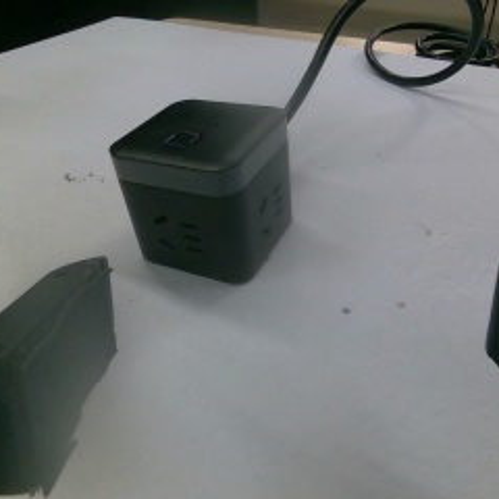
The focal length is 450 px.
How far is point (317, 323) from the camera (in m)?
0.18
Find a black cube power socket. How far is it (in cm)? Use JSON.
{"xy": [200, 161], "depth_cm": 16.6}
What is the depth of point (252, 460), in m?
0.14
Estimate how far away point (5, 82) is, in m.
0.45
